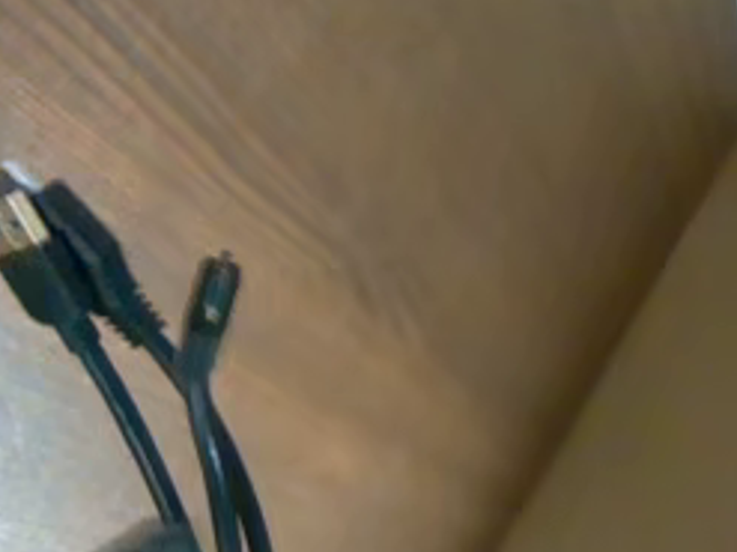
depth to pixel [108, 532]: 51.0 centimeters
spatial distance pixel [607, 323] to pixel [108, 532]: 52.6 centimeters
farther from viewpoint pixel [252, 198] vs pixel [643, 469]: pixel [643, 469]
farther object (pixel [481, 19] | pixel [657, 308]): pixel [657, 308]
pixel [296, 117] camera range: 48.1 centimeters
dist pixel [657, 308] to pixel [481, 19]: 49.5 centimeters
true distance pixel [643, 469] to pixel [252, 198]: 57.1 centimeters
